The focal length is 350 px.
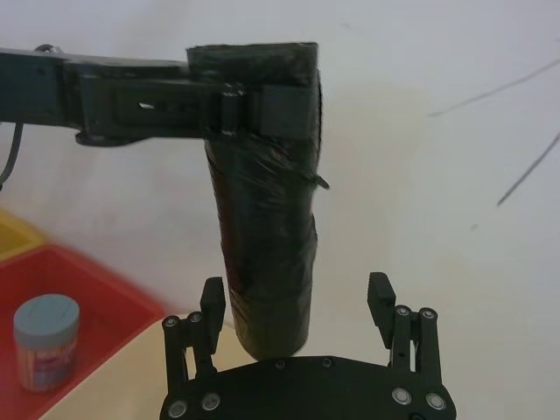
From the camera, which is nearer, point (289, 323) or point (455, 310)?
point (289, 323)

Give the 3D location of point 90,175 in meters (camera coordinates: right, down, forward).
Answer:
(-0.217, -0.039, 0.388)

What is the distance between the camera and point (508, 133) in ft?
0.770

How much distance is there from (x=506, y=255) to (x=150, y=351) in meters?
0.330

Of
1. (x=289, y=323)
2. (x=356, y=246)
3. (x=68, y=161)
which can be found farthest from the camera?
(x=68, y=161)

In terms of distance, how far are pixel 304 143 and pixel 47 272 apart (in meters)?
0.411

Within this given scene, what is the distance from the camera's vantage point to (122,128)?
109 millimetres

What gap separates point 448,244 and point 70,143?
1.312ft

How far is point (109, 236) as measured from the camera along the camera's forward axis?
0.409 m

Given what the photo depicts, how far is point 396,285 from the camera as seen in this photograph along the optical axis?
29.7cm

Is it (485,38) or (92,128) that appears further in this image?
(485,38)

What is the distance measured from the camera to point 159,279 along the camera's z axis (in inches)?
15.80

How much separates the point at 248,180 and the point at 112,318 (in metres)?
0.339

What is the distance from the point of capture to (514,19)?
0.213 metres

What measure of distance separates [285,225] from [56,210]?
393mm

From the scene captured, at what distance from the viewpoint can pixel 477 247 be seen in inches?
10.42

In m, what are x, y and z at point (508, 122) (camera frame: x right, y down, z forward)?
(0.155, -0.060, 0.233)

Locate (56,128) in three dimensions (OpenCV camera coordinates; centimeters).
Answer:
(-25.4, -9.3, 38.5)

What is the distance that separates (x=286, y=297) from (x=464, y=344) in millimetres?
210

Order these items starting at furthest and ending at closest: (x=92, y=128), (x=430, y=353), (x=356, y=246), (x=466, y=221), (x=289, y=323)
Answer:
1. (x=356, y=246)
2. (x=466, y=221)
3. (x=289, y=323)
4. (x=430, y=353)
5. (x=92, y=128)

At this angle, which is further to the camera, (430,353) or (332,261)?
(332,261)

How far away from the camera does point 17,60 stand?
11.4 cm

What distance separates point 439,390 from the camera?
10.1cm
